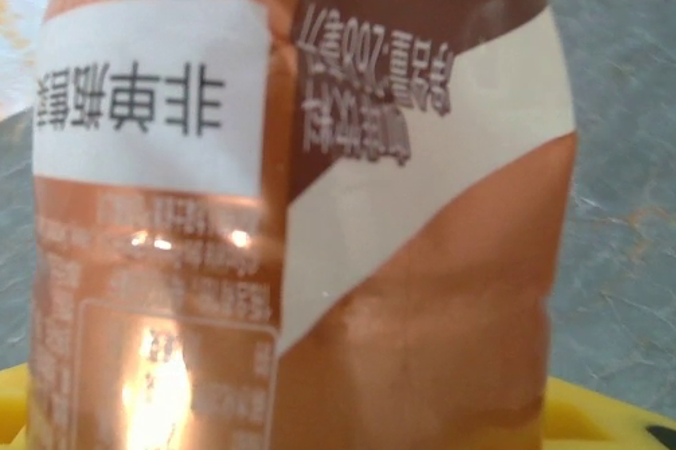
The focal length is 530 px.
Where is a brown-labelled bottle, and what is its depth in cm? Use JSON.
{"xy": [289, 187], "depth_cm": 5.0}
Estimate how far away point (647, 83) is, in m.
0.273
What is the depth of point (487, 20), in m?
0.060
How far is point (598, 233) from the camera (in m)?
0.244
